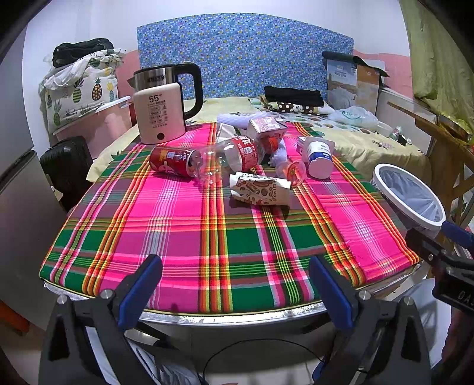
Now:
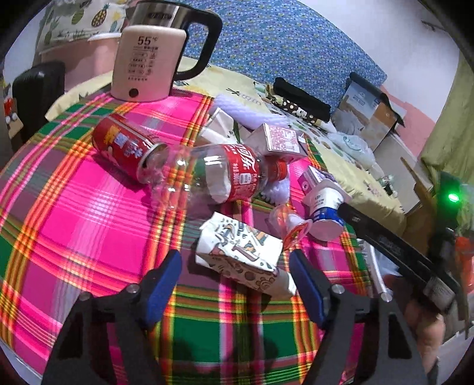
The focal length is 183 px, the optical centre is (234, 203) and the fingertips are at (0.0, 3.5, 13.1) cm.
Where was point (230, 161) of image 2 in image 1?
[235, 143]
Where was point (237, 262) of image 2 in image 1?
[253, 184]
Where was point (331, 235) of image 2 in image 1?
[327, 171]
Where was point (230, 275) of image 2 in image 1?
[255, 200]
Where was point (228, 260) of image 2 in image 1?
[248, 186]
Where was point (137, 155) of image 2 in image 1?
[184, 158]
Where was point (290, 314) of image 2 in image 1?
[308, 219]
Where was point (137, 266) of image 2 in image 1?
[199, 212]
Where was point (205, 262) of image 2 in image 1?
[237, 193]
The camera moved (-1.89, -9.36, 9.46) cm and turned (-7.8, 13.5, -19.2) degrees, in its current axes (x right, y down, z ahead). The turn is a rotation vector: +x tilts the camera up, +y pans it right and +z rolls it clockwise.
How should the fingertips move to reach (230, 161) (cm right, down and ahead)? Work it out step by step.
Same point in image 1: (235, 143)
Lens distortion: small
With the camera's turn undone = (235, 143) rotated by (7.8, -13.5, 19.2) degrees = (217, 110)
Parallax in y = 110 - 161 = -51 px
Pixels from centre = 110 - 203 = -93 px
Depth = (focal length * move down - pixels from centre * move ahead) / parallax = (183 * (-9.36) - (-93) * 9.46) / (-51) = (-1712.88 - (-879.78)) / (-51) = -833.1 / (-51) = 16.3 cm
Right of the camera = (x - centre x) * depth / focal length = (230 - 234) * 16.3 / 183 = -0.4 cm
Down from the camera = (y - centre y) * depth / focal length = (161 - 203) * 16.3 / 183 = -3.7 cm
From the fingertips = (right, down, depth) - fingertips = (-0.4, -3.7, 16.3) - (0.0, 3.5, 13.1) = (-0.4, -7.2, 3.2) cm
Would closing now pinch that exact spot? no
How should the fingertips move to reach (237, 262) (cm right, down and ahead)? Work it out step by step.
Same point in image 1: (253, 184)
Lens distortion: small
With the camera's turn undone = (253, 184) rotated by (7.8, -13.5, 19.2) degrees = (220, 159)
Parallax in y = 159 - 262 = -103 px
Pixels from centre = 159 - 203 = -44 px
Depth = (focal length * move down - pixels from centre * move ahead) / parallax = (183 * (-9.36) - (-44) * 9.46) / (-103) = (-1712.88 - (-416.24)) / (-103) = -1296.64 / (-103) = 12.6 cm
Right of the camera ≈ 0.2 cm
Down from the camera ≈ 4.2 cm
From the fingertips = (right, down, depth) - fingertips = (0.2, 4.2, 12.6) - (0.0, 3.5, 13.1) = (0.2, 0.7, -0.5) cm
Would closing now pinch that exact spot? yes
